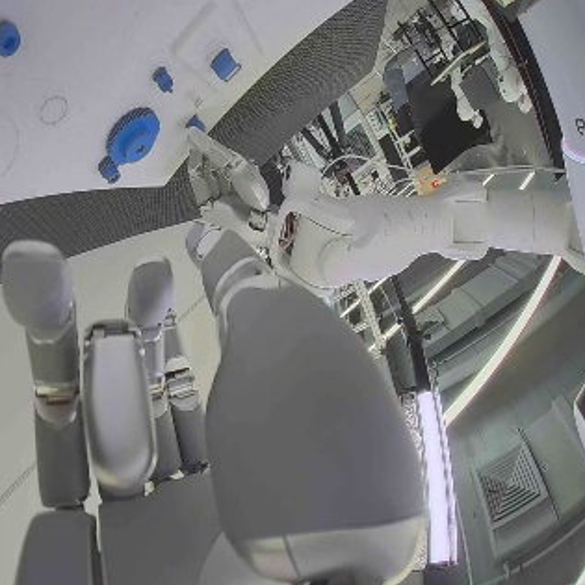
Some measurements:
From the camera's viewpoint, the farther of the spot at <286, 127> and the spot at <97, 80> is the spot at <286, 127>.
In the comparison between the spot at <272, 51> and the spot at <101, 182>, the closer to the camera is the spot at <101, 182>.
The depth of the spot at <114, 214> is 31.8 centimetres.
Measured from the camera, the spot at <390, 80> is 168.3 centimetres away.
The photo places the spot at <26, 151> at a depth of 11.3 centimetres.
